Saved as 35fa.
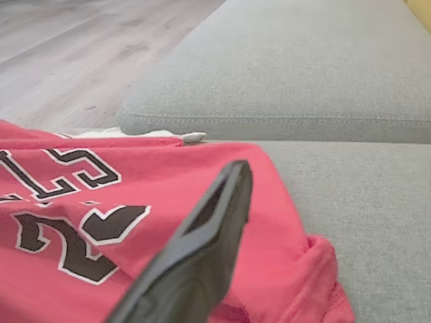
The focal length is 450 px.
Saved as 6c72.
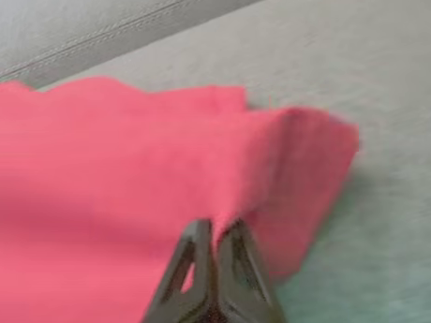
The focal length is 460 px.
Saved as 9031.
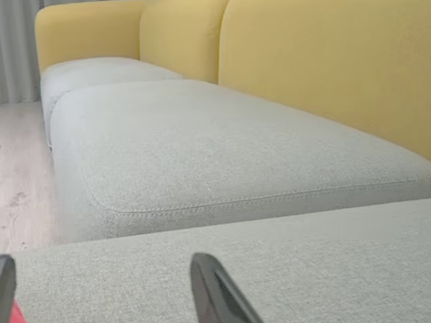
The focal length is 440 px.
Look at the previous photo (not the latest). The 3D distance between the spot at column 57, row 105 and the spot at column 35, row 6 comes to twelve inches.
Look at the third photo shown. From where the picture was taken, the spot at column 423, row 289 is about thirteen inches away.
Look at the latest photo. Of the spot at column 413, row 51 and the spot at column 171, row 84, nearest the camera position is the spot at column 413, row 51.
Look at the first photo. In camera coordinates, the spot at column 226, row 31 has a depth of thirty-five inches.
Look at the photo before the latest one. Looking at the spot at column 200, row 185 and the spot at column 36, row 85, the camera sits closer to the spot at column 200, row 185.
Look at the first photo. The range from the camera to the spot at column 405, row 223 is twelve inches.
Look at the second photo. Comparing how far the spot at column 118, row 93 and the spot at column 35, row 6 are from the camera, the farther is the spot at column 35, row 6.
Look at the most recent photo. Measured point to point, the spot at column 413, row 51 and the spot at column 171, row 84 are twenty-nine inches apart.
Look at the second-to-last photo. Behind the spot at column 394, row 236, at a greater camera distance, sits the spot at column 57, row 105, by three inches.
